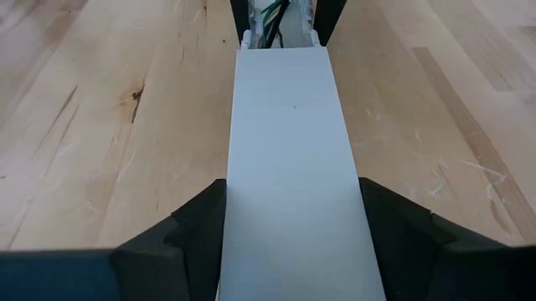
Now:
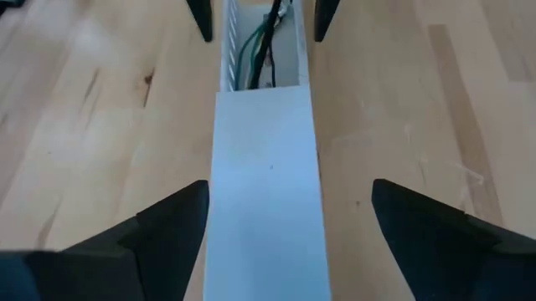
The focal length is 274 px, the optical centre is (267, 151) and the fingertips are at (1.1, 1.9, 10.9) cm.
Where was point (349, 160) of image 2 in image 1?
[365, 164]
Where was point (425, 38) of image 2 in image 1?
[411, 57]
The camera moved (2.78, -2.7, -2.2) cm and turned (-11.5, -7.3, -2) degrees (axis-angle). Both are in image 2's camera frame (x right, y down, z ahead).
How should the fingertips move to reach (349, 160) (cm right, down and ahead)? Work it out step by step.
Match in image 1: (365, 164)
Lens distortion: small
Corrected for the turn = (365, 164) rotated by (11.5, 7.3, 2) degrees = (408, 112)
Parallax in x = 408 − 349 = 59 px
Pixels from centre = 408 − 267 = 141 px
Depth = (focal length × move right − pixels from centre × move ahead) / parallax = (274 × 2.78 − 141 × (-2.2)) / 59 = (761.72 − (-310.2)) / 59 = 1071.92 / 59 = 18.2 cm
Right of the camera = (x − centre x) × depth / focal length = (349 − 267) × 18.2 / 274 = 5.4 cm
Down from the camera = (y − centre y) × depth / focal length = (160 − 151) × 18.2 / 274 = 0.6 cm
From the fingertips = (right, down, depth) − fingertips = (5.4, 0.6, 18.2) − (1.1, 1.9, 10.9) = (4.3, -1.3, 7.3) cm
Between the fingers? no
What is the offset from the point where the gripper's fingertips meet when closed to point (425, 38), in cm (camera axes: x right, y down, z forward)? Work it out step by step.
Match in image 1: (411, 57)
Lens distortion: small
Corrected for the turn = (411, 57) rotated by (11.5, 7.3, 2) degrees = (482, -15)
Parallax in x = 482 − 425 = 57 px
Pixels from centre = 482 − 267 = 215 px
Depth = (focal length × move right − pixels from centre × move ahead) / parallax = (274 × 2.78 − 215 × (-2.2)) / 57 = (761.72 − (-473)) / 57 = 1234.72 / 57 = 21.7 cm
Right of the camera ≈ 12.7 cm
Down from the camera ≈ -9.2 cm
From the fingertips = (right, down, depth) − fingertips = (12.7, -9.2, 21.7) − (1.1, 1.9, 10.9) = (11.6, -11.1, 10.8) cm
Between the fingers? no
